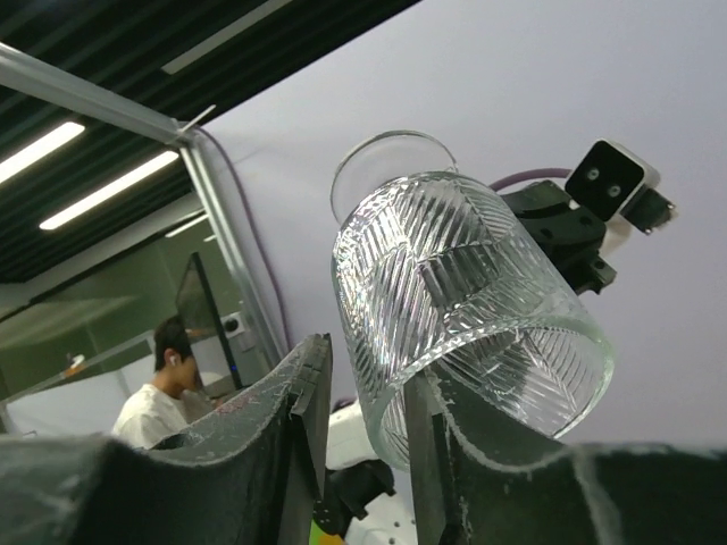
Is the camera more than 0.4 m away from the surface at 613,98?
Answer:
Yes
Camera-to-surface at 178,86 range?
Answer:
Around 2.44 m
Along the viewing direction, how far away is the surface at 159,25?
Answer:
Around 2.00 m
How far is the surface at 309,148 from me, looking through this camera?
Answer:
Around 0.82 m
